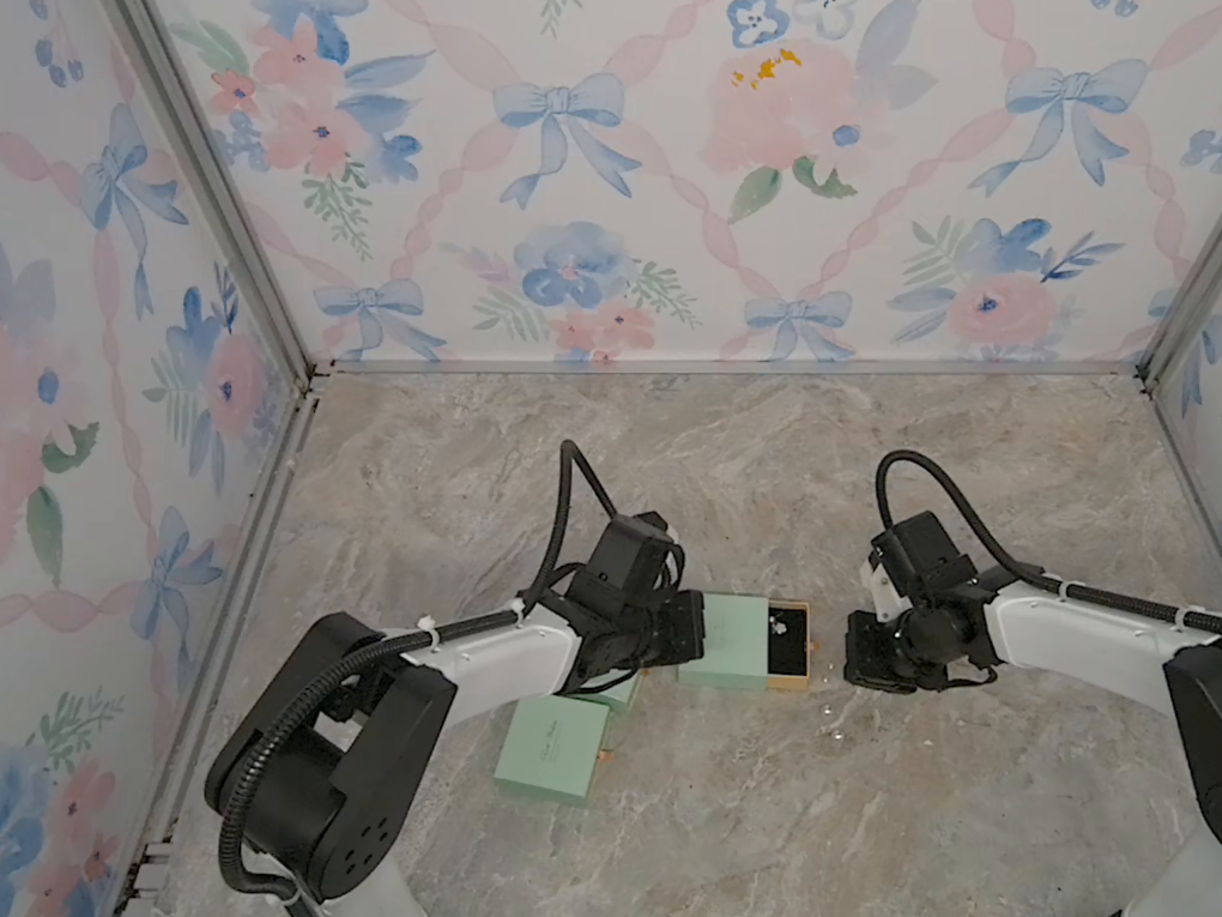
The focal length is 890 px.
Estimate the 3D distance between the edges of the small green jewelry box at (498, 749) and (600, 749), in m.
0.099
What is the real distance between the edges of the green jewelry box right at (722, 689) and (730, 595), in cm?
10.5
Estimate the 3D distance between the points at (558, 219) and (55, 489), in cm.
60.0
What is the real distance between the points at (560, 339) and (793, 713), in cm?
60.3
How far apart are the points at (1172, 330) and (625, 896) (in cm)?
98.7
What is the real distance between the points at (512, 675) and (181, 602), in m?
0.588
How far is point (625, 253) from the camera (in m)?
1.135
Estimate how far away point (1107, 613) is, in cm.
59.6
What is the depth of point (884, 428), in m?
1.172
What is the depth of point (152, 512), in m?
0.930
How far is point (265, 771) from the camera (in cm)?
47.6
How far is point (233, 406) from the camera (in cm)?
111.1
